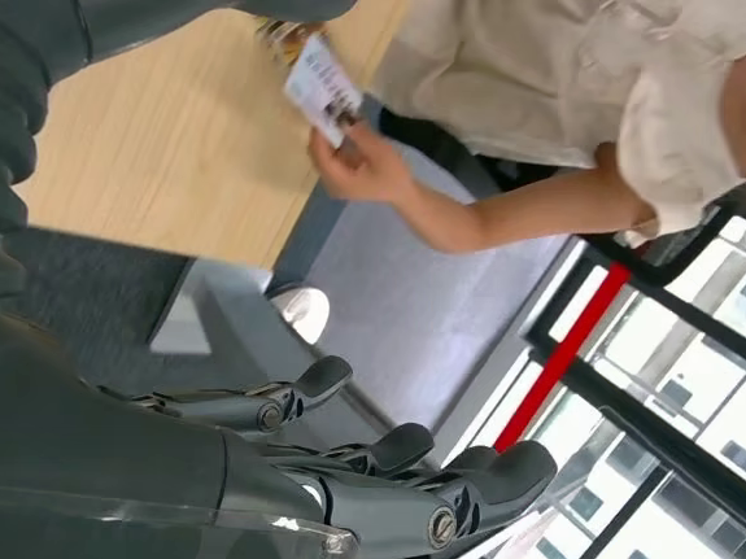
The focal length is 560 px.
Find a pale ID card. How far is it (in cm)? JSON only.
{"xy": [319, 87], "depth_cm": 54.7}
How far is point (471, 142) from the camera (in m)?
0.845
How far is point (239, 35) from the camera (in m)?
0.467
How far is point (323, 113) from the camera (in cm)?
56.9
